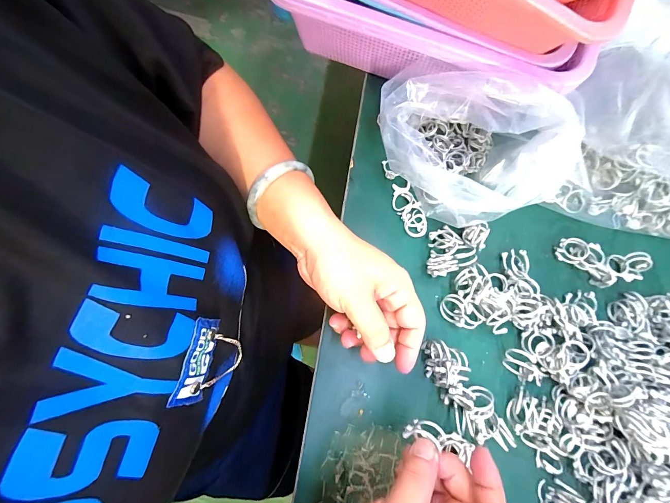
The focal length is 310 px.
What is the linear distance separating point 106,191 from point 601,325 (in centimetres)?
39.9

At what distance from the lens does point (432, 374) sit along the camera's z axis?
0.289 metres

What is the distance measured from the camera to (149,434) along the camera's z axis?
0.172 meters

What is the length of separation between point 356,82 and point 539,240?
1.209 m

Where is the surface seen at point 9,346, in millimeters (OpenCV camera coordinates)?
(-139, 41, 134)

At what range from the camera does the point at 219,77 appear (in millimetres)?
265

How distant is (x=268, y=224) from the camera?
0.873ft

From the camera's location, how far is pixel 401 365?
24.3 cm

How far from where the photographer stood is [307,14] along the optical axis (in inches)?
10.83

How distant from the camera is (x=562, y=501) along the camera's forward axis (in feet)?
0.866

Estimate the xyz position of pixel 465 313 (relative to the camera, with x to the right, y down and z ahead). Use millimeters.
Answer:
(120, 57, 287)

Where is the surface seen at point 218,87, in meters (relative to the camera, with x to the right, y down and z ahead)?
(-0.099, -0.139, 0.264)

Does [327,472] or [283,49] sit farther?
[283,49]

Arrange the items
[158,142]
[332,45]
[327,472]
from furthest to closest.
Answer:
[332,45], [327,472], [158,142]

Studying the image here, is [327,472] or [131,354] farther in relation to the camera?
[327,472]

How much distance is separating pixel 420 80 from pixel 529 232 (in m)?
0.192

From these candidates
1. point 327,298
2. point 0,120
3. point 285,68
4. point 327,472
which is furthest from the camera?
point 285,68

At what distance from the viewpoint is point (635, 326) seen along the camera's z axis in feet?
0.969

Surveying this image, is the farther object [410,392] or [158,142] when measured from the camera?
[410,392]

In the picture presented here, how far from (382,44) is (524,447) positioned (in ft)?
1.269

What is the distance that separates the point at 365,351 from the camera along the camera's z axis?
251mm

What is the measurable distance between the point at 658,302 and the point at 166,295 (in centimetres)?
42.8

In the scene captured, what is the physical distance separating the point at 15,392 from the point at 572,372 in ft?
1.245
